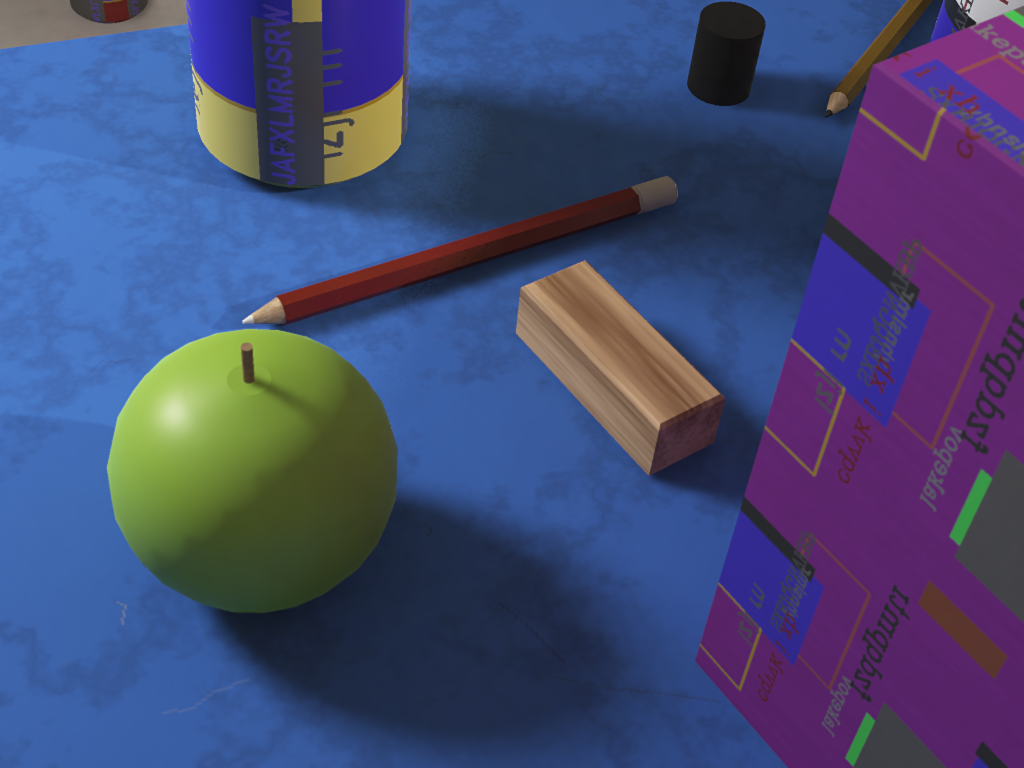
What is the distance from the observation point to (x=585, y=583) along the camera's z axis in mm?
374

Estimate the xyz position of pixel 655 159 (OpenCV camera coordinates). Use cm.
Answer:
(4.6, -7.3, 49.1)

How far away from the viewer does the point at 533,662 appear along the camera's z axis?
35.7 cm

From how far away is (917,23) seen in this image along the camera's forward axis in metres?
0.558

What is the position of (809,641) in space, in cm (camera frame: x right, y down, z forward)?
(6.2, 5.3, 31.5)

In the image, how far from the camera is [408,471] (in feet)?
1.292

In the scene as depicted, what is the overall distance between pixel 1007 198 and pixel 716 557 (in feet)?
0.574

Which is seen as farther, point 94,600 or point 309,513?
point 94,600

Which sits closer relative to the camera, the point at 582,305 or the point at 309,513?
the point at 309,513

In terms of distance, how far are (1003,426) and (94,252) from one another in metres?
0.285

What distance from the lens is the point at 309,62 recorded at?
16.83 inches

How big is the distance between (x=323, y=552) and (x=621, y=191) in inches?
7.15

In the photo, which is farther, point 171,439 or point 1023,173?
point 171,439

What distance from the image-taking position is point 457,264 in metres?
0.442

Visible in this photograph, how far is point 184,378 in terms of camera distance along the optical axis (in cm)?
33.1

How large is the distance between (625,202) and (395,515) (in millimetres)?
135

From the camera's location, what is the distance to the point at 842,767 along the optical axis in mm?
323
